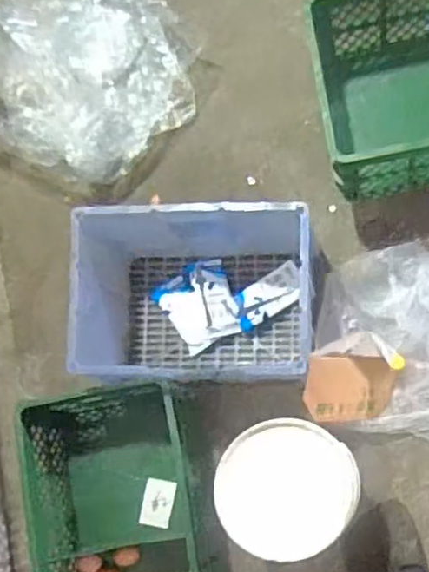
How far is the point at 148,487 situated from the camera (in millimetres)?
1335

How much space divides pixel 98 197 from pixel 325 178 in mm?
481

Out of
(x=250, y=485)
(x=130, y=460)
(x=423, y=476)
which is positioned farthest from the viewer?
(x=130, y=460)

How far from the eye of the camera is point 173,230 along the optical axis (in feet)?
4.512

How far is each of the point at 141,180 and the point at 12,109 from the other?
0.942ft

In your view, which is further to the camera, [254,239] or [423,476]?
[254,239]

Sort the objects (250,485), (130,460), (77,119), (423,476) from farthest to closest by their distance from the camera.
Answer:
(77,119)
(130,460)
(423,476)
(250,485)

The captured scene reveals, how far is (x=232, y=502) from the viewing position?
1.063 meters

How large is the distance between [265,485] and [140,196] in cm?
74.3

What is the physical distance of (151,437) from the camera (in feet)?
4.433

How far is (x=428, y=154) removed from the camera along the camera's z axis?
119.9 centimetres

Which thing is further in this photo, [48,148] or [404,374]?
[48,148]

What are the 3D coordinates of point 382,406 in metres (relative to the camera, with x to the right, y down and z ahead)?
(0.333, 0.238, 1.244)

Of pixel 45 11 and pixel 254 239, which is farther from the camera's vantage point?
pixel 45 11

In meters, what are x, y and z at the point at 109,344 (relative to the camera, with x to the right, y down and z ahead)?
(-0.207, 0.126, 1.375)

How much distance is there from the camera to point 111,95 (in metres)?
1.521

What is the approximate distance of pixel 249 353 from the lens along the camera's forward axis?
1341 mm

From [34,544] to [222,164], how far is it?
90.9 centimetres

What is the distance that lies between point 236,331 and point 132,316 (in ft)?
0.702

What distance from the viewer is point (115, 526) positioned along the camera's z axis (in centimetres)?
131.0

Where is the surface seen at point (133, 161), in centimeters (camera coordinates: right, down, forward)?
(-16.1, -24.9, 151.7)

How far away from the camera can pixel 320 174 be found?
1429mm

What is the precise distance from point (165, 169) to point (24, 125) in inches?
11.33
